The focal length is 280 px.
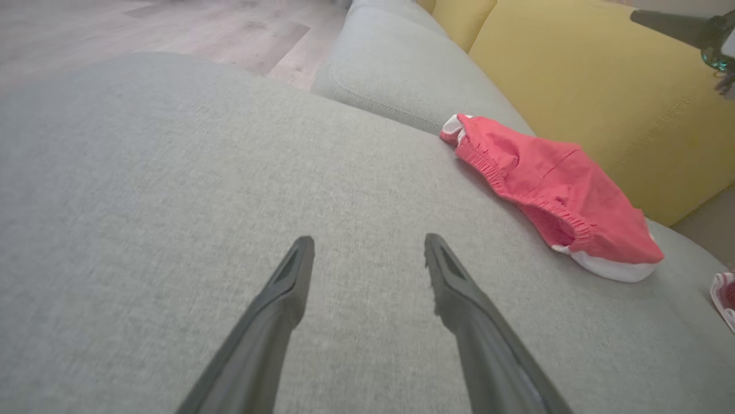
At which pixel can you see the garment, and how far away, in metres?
[551,189], 0.297 metres

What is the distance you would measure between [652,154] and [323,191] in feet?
2.177

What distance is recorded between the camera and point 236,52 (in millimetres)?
1278

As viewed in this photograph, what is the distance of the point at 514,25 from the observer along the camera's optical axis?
1.031m

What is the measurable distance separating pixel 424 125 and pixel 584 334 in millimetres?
437

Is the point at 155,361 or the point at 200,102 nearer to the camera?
the point at 155,361

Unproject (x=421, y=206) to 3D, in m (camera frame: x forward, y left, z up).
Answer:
(0.247, -0.048, 0.011)

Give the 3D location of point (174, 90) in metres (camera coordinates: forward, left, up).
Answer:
(0.269, 0.190, 0.127)

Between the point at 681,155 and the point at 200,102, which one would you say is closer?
the point at 200,102

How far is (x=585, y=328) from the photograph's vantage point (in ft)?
0.690

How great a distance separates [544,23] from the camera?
0.864 metres

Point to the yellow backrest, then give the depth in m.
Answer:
(602,75), 0.608 m

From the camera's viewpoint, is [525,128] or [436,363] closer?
[436,363]

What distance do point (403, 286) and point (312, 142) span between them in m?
0.163

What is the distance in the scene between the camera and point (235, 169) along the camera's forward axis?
0.689 ft

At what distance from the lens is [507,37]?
3.434 feet

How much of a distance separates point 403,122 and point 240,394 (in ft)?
1.785

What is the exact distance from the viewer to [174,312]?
0.442ft

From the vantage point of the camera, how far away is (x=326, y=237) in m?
0.192

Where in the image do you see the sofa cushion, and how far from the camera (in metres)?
[172, 200], 0.175 metres
